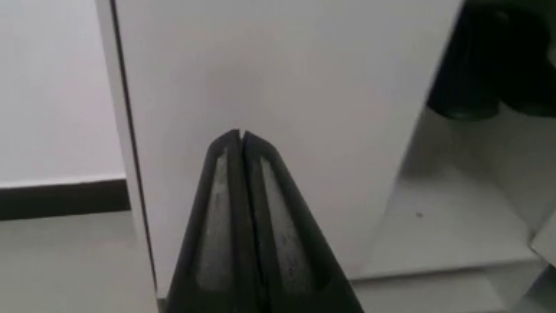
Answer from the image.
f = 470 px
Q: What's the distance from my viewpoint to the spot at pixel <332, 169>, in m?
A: I'd estimate 0.370 m.
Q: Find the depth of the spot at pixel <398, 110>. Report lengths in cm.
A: The depth is 34.7 cm.
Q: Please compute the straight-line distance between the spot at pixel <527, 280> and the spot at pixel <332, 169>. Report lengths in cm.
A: Best guess: 34.7 cm.
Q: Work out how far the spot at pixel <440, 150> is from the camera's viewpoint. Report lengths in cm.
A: 64.5 cm from the camera.
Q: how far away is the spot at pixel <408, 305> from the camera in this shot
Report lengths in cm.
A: I'd say 59.7 cm.
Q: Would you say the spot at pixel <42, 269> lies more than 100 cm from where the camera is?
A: nope
